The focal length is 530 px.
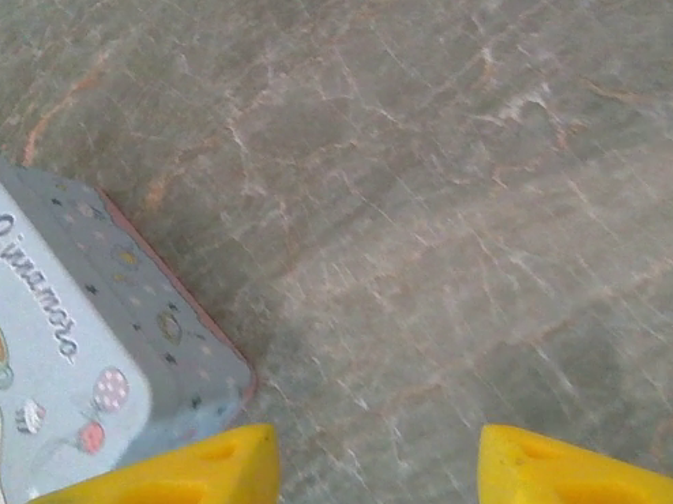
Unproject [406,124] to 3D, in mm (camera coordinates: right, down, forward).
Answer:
(34, -61, 253)

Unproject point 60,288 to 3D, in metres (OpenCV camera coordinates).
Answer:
(-0.113, 0.015, 0.227)

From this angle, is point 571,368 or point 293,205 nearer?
point 571,368

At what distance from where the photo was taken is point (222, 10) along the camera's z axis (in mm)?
310

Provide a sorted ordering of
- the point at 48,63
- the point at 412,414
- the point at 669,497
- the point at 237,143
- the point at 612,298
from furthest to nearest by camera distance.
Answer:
1. the point at 48,63
2. the point at 237,143
3. the point at 412,414
4. the point at 612,298
5. the point at 669,497

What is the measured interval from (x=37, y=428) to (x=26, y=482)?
21 millimetres

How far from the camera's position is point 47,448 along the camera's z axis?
8.58 inches

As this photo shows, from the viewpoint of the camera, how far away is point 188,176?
0.997 ft

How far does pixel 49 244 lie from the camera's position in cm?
23.6

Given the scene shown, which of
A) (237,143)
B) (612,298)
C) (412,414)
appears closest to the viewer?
(612,298)

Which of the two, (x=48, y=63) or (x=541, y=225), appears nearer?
(x=541, y=225)

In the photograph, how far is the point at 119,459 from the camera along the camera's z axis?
0.671ft

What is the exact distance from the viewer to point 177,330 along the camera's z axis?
0.249 metres

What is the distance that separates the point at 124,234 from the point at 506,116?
0.674 feet

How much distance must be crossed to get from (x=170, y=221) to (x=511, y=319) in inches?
7.55

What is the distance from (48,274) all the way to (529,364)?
205 millimetres

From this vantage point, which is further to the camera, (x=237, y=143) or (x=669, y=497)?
(x=237, y=143)

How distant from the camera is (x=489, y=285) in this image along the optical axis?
0.228m

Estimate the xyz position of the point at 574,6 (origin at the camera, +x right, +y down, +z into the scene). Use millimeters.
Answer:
(106, -109, 227)

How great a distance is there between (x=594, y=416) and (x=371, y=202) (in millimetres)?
134

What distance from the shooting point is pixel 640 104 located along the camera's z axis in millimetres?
211

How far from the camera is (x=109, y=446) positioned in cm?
20.5

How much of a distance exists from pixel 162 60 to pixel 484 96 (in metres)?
0.195
